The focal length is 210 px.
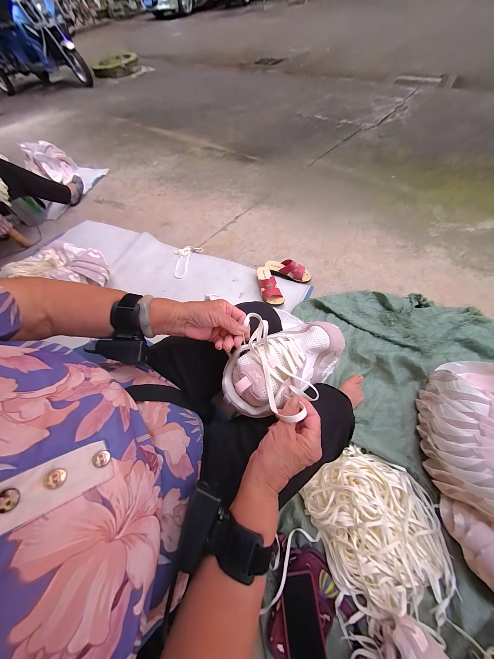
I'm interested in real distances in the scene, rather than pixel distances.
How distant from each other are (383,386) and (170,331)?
741mm

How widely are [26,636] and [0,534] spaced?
0.176ft

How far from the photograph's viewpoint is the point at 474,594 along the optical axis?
1.563ft

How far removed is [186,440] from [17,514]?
17.3 centimetres

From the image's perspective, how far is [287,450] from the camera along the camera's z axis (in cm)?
23.5

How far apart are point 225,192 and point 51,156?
4.334 feet

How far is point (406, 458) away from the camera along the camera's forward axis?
2.021 ft

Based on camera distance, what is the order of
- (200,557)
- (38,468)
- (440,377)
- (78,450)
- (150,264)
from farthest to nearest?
1. (150,264)
2. (440,377)
3. (200,557)
4. (78,450)
5. (38,468)

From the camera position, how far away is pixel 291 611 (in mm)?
630

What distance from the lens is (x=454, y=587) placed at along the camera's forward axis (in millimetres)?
479

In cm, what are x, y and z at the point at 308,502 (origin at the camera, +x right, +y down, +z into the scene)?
(16.8, 47.1, 57.2)

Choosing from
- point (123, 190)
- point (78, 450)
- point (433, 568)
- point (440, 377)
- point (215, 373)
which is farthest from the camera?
point (123, 190)

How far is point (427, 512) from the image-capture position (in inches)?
21.91

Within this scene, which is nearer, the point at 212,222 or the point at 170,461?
the point at 170,461

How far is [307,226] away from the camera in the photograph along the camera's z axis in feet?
3.941

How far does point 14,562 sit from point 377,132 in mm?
3035

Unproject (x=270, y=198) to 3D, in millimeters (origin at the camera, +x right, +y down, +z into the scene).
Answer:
(158, -870, 1391)

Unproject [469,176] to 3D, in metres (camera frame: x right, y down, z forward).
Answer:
(1.431, -0.988, 1.350)

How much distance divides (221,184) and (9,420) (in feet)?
6.003

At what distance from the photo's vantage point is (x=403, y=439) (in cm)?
64.7

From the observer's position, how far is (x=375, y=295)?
0.900 metres

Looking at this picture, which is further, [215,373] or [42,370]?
[215,373]
